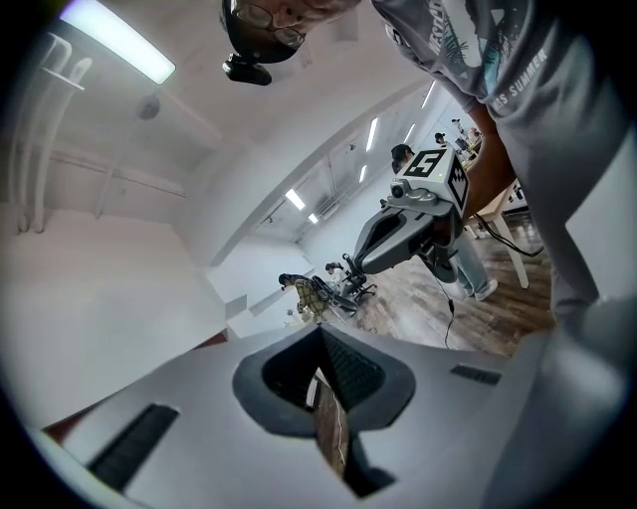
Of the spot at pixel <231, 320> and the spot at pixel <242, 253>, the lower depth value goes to the spot at pixel <231, 320>.
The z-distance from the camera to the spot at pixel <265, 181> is 1.40m.
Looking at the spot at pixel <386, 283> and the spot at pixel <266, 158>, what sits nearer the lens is the spot at pixel <266, 158>.
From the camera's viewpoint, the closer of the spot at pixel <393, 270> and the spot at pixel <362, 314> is the spot at pixel <362, 314>.
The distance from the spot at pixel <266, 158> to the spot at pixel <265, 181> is 0.27m.
